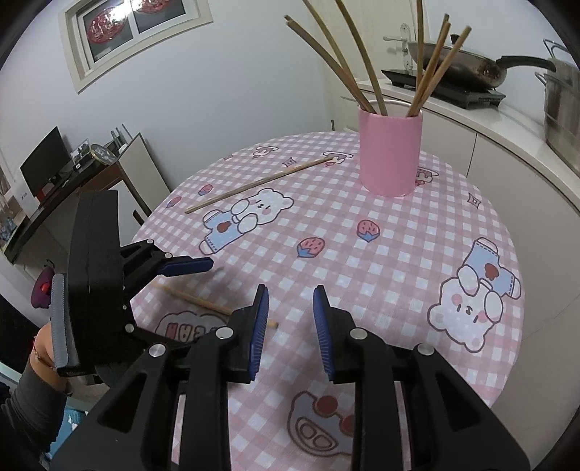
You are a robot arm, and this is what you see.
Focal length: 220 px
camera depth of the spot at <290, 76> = 134.3 cm.
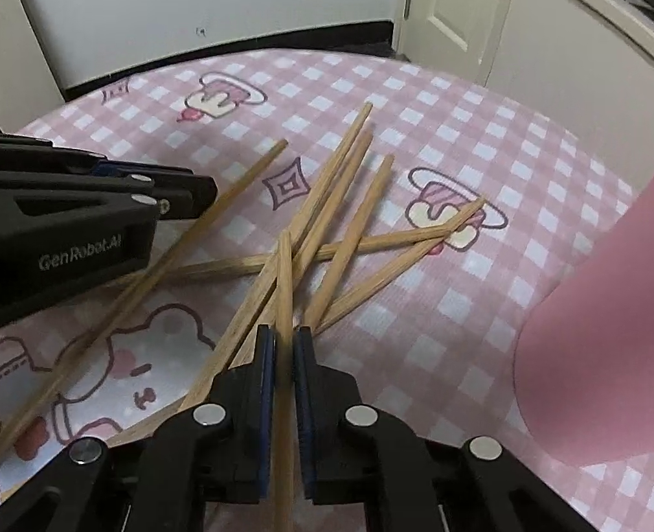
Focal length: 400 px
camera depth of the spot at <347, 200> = 18.6 cm.
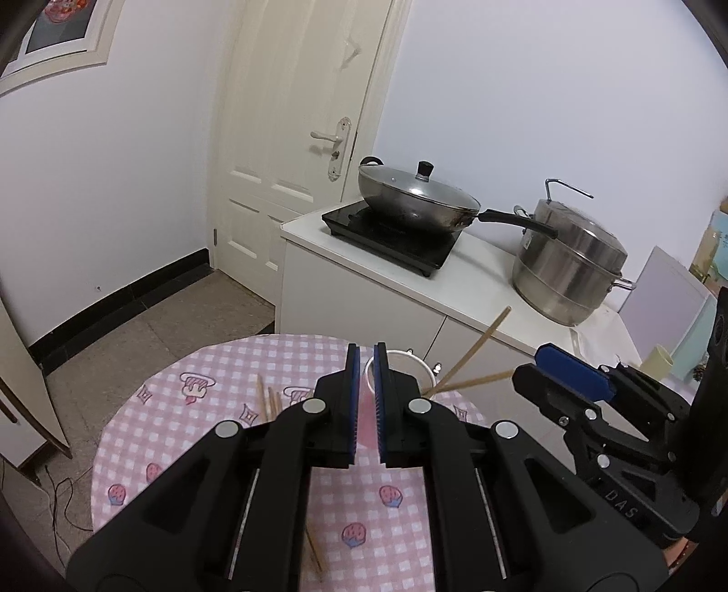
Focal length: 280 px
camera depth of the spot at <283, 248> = 62.7 cm.
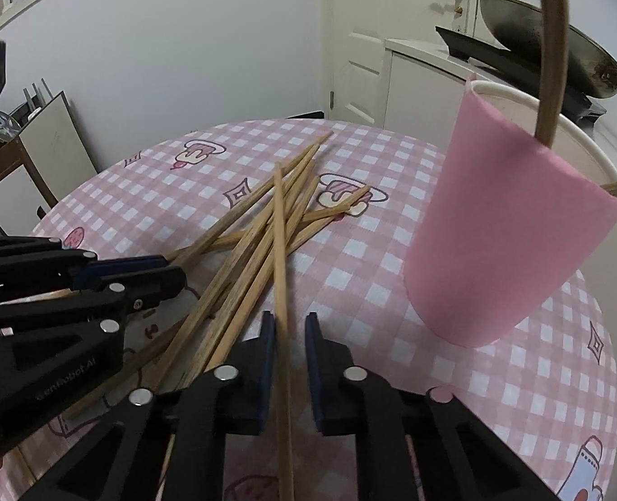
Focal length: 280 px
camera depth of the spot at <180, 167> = 23.0 cm.
